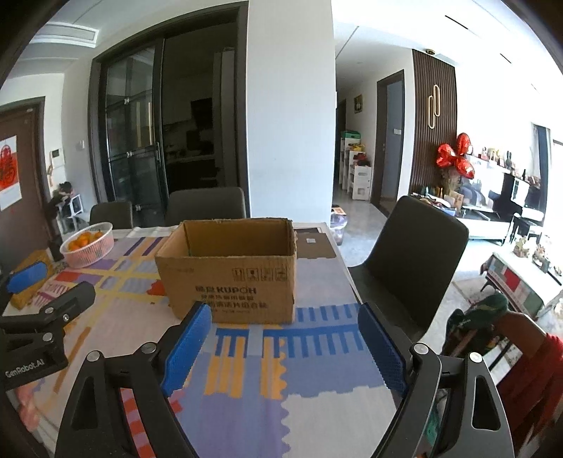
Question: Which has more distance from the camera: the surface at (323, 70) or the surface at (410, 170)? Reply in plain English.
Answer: Between the surface at (323, 70) and the surface at (410, 170), the one that lies farther from the camera is the surface at (410, 170).

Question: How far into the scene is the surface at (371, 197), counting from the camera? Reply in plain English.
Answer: The image puts the surface at (371, 197) at a depth of 346.4 centimeters.

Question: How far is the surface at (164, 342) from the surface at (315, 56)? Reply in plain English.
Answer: The surface at (164, 342) and the surface at (315, 56) sit about 161.8 centimeters from each other.

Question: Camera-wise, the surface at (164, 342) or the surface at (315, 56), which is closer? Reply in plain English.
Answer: Measured from the camera, the closer of the surface at (164, 342) and the surface at (315, 56) is the surface at (164, 342).

